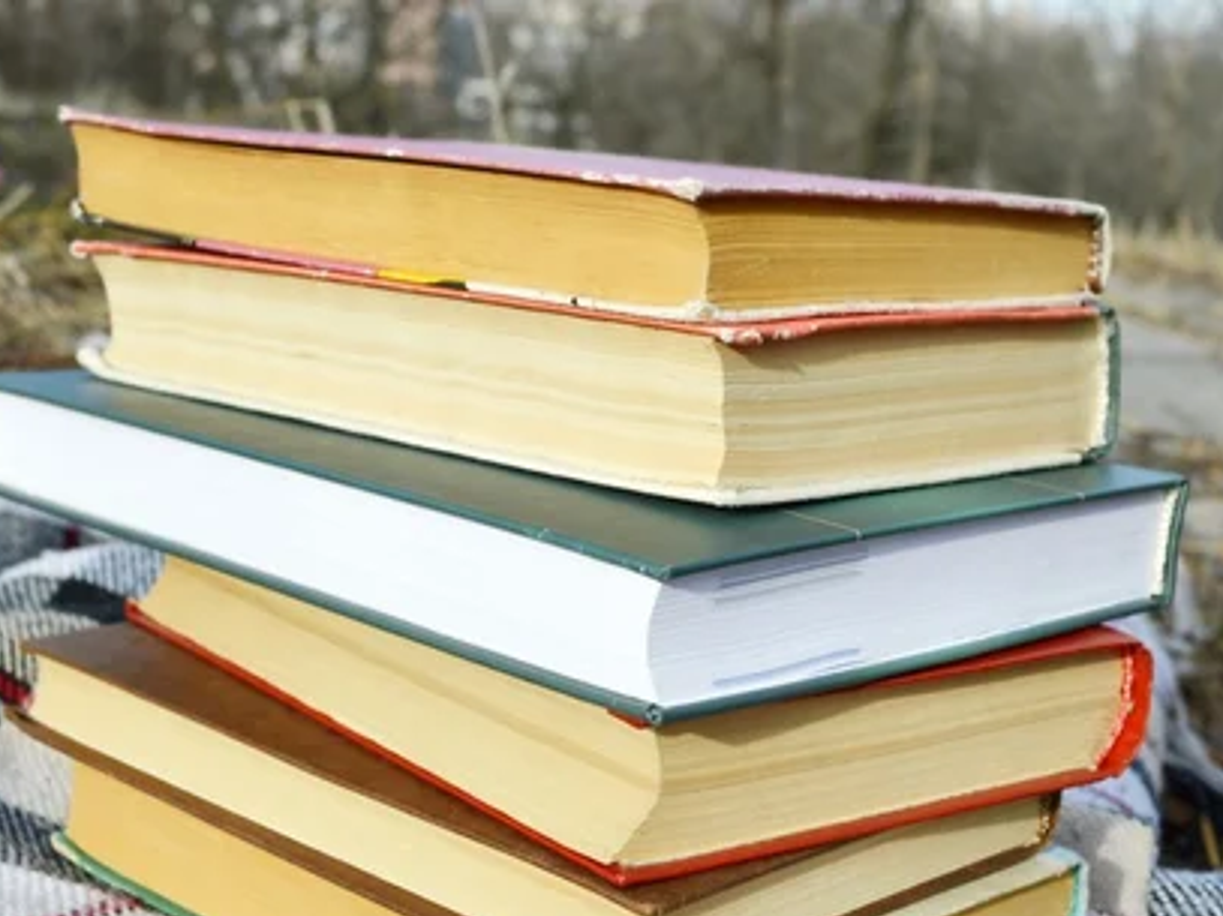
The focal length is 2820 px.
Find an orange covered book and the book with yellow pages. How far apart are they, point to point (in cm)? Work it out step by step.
Orange covered book: pixel (680, 764), depth ≈ 57.0 cm
Book with yellow pages: pixel (584, 217), depth ≈ 57.9 cm
Offset in the image plane ≈ 11.4 cm
Depth offset = 57.9 − 57.0 = 0.9 cm
Total distance = √(offset in the image plane² + depth offset²) = √(11.4² + 0.9²) = 11.4 cm
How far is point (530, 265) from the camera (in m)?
0.597
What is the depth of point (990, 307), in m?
0.632
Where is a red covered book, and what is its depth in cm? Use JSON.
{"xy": [617, 376], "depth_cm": 58.3}
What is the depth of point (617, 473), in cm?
58.6
